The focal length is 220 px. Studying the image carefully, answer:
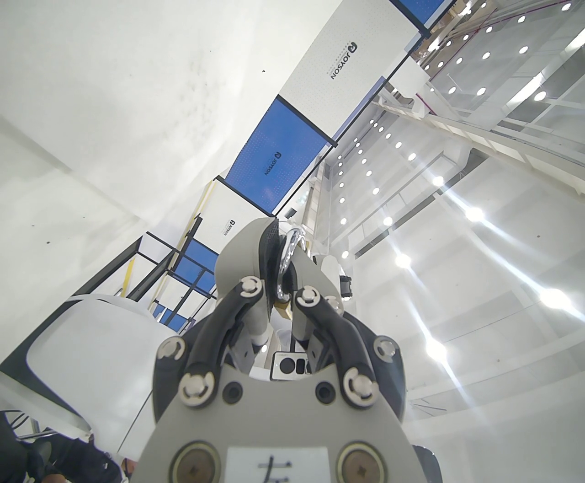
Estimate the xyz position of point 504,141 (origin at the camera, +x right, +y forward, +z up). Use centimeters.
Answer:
(714.1, 655.7, 330.4)

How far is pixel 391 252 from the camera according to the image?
9.703 m

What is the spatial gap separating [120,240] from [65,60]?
0.780 feet

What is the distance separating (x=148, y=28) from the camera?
0.105 meters

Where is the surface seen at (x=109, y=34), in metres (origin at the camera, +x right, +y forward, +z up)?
(-0.082, 0.091, 0.097)

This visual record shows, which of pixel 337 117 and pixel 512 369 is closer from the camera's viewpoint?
pixel 337 117

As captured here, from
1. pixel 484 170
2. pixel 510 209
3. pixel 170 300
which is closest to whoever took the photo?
pixel 170 300

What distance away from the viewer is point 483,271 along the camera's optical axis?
6.933 m

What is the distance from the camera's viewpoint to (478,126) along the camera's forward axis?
7.863 metres

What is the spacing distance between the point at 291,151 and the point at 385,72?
4.679 ft

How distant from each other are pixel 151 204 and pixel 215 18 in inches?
8.26

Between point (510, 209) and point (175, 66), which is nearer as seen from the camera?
point (175, 66)

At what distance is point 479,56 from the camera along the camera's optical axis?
328.01 inches

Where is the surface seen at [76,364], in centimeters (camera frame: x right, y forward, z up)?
(-33.6, 32.4, -19.5)

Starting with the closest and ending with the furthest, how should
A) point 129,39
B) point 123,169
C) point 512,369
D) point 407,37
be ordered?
point 129,39
point 123,169
point 407,37
point 512,369

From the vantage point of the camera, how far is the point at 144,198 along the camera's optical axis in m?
0.244

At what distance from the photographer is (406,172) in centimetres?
1004.8

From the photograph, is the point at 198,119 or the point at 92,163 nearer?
the point at 92,163

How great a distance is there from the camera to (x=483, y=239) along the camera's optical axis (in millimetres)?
7268

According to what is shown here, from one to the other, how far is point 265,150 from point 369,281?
28.218ft

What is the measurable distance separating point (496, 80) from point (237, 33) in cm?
1246.8

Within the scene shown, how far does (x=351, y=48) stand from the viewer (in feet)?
7.513

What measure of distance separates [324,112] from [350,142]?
439.26 inches
